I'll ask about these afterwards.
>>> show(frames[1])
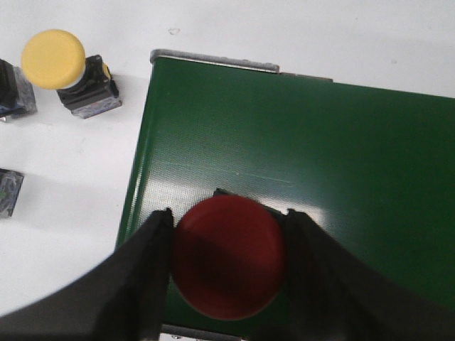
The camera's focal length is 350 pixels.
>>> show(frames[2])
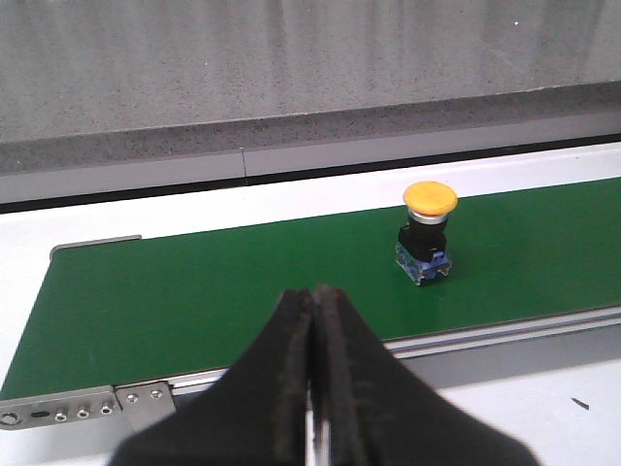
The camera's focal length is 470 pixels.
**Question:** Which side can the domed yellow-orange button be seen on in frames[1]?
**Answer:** left

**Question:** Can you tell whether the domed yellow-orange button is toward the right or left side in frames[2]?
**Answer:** right

